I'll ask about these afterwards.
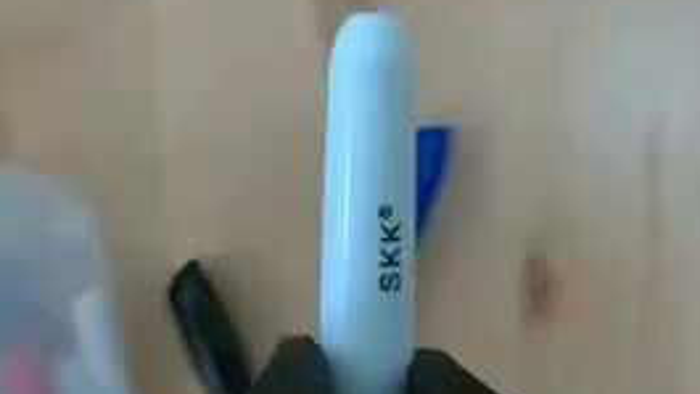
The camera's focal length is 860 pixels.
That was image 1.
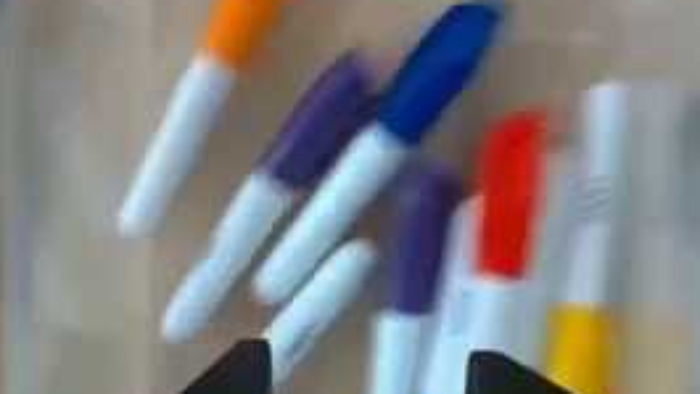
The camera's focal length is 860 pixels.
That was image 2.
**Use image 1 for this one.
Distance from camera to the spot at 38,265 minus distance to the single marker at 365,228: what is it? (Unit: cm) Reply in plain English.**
The additional distance from the camera to the spot at 38,265, beyond the single marker at 365,228, is 11.7 centimeters.

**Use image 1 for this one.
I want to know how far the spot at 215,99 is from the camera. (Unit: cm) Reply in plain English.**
The distance from the camera to the spot at 215,99 comes out to 20.8 centimeters.

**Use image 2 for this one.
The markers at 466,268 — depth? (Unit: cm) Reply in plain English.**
Relative to the camera, the markers at 466,268 sit at a depth of 19.9 centimeters.

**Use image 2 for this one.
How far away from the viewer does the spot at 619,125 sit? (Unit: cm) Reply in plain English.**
The spot at 619,125 is at a depth of 19.6 centimeters.

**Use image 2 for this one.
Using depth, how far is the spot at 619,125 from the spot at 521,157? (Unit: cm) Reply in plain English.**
The distance separating the spot at 619,125 and the spot at 521,157 is roughly 2.3 centimeters.

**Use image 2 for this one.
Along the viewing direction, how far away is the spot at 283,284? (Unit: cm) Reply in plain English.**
Relative to the camera, the spot at 283,284 sits at a depth of 21.0 centimeters.

